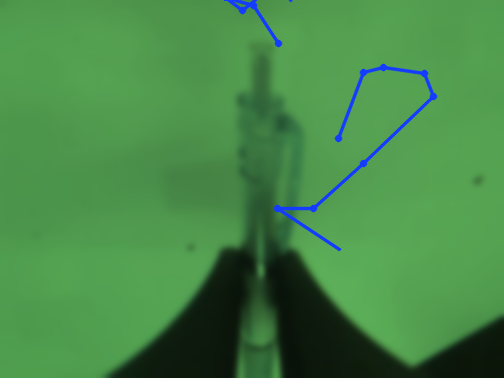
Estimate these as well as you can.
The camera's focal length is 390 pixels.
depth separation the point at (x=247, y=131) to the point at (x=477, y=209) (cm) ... 2.8
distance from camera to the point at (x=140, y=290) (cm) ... 18.2
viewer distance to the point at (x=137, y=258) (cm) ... 17.4
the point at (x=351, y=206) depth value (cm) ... 17.1
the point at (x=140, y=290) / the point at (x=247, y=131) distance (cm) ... 9.3
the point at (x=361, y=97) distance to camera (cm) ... 15.0
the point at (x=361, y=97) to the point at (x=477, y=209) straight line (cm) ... 8.0
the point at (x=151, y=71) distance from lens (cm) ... 13.9
